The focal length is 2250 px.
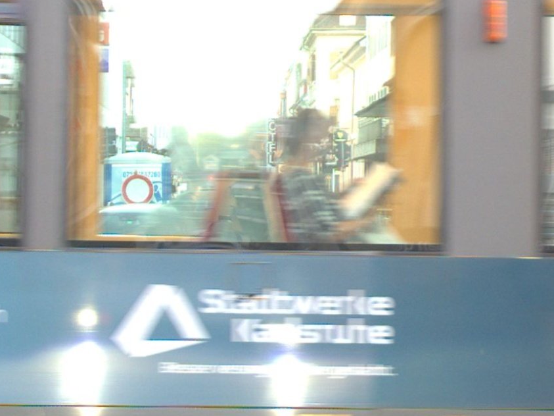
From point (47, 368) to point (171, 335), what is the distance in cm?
54

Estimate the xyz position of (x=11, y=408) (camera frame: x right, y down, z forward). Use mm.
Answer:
(-1113, 833, 9436)

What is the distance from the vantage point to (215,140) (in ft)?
31.1

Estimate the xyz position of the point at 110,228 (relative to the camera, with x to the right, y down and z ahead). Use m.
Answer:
(-0.70, 0.09, 9.47)

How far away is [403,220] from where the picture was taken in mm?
9988

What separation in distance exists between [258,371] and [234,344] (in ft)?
0.49

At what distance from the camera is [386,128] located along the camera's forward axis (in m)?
9.58

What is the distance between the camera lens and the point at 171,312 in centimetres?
946

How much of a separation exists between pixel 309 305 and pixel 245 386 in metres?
0.43

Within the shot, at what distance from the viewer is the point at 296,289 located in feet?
31.1

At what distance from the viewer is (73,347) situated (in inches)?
371

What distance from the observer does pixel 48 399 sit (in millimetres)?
9431

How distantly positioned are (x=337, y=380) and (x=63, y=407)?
1157mm

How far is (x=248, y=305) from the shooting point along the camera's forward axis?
9.44 m

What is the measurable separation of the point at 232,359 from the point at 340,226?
0.73 metres

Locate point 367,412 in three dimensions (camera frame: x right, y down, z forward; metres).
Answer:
(0.38, 0.85, 9.44)

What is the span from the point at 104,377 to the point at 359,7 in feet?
10.4

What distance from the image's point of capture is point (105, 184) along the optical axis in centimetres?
944
